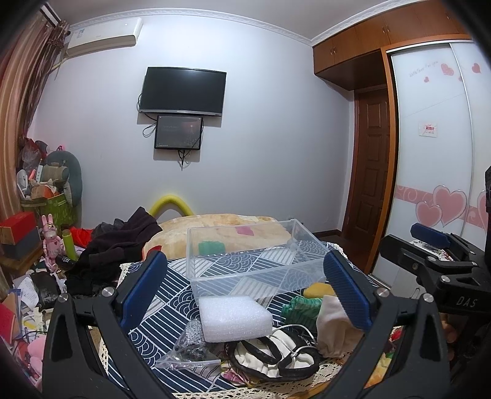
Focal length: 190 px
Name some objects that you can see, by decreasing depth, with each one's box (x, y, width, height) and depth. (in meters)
1. small black monitor: [154, 115, 49, 35], 1.403 m
2. black flat-screen television: [139, 67, 87, 49], 1.294 m
3. clear plastic bin: [186, 219, 142, 82], 0.405 m
4. yellow sponge: [303, 282, 34, 16], 0.277 m
5. white foam block: [199, 296, 74, 47], 0.172 m

